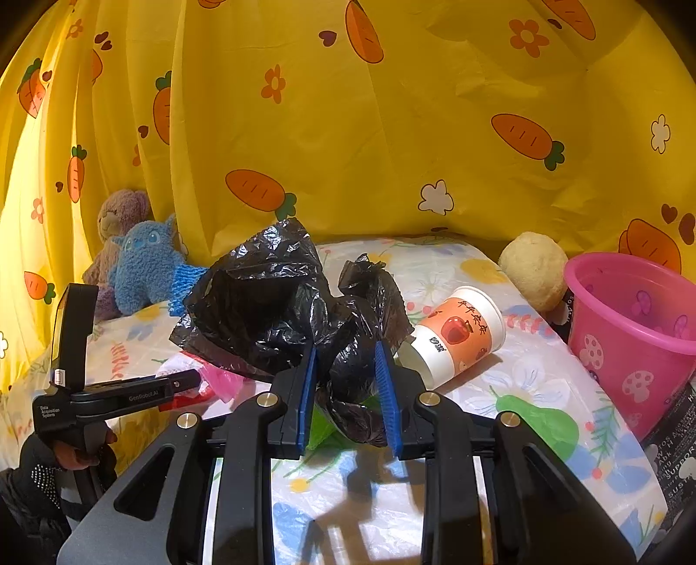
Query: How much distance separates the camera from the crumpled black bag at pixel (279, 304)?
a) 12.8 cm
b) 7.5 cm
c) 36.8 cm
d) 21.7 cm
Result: a
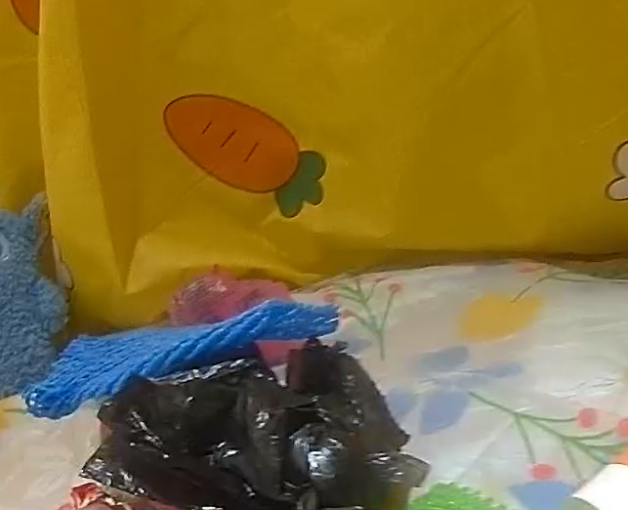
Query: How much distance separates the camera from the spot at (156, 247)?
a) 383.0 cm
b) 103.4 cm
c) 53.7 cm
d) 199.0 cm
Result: c
